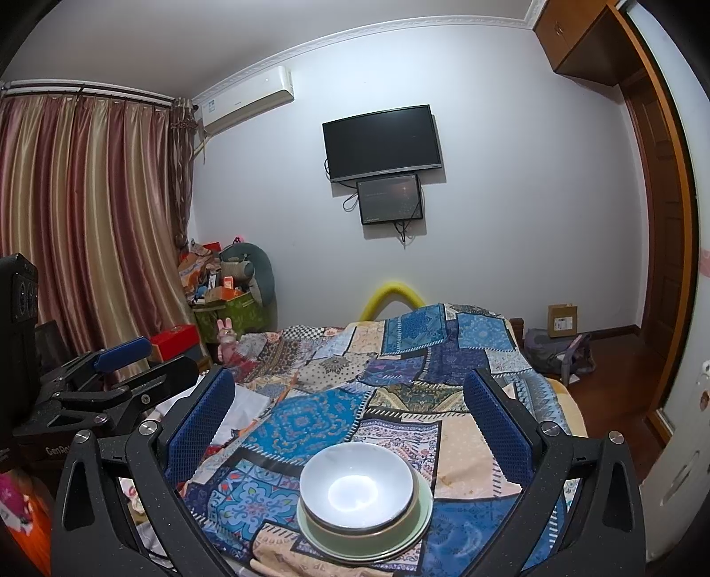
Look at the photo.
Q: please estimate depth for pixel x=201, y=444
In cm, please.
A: 8.3 cm.
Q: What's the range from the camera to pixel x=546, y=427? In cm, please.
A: 6.9 cm.
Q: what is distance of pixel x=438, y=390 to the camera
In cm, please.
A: 55.8 cm.
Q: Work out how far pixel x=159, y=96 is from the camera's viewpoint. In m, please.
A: 1.494 m.
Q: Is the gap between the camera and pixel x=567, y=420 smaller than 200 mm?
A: No.
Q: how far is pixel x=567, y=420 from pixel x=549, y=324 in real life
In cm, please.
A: 125.9 cm.
